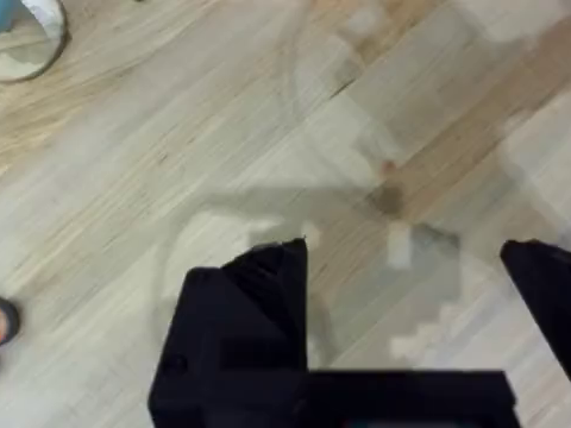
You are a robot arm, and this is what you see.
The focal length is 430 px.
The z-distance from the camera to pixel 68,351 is 38.8 centimetres.
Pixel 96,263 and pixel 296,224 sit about 18.1 centimetres from each other.
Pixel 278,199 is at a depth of 39.5 centimetres.
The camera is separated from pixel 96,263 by 39.4 centimetres.
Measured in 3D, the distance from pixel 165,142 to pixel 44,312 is 18.4 centimetres.
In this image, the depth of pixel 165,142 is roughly 40.1 centimetres.
